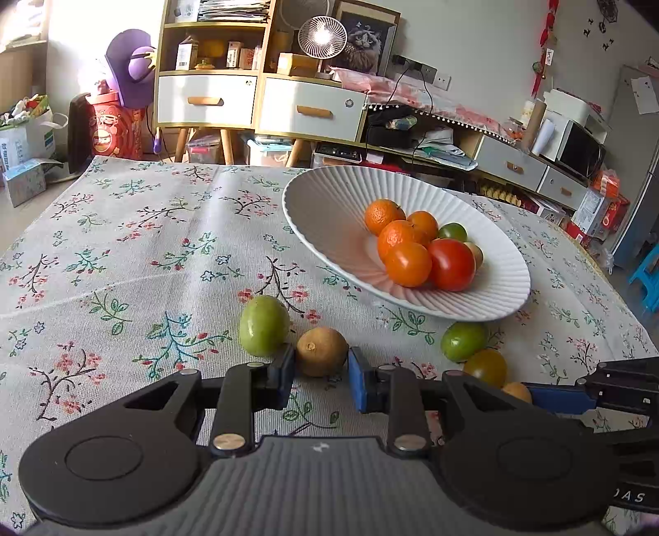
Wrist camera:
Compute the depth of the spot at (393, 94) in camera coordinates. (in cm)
approximately 94.5 cm

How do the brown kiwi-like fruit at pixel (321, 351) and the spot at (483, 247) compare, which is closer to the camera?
the brown kiwi-like fruit at pixel (321, 351)

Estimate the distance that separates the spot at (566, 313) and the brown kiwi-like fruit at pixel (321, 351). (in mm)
approximately 277 mm

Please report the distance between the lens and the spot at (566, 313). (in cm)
approximately 24.4 cm

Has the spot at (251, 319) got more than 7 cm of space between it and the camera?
yes

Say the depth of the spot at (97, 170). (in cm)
approximately 29.2 cm

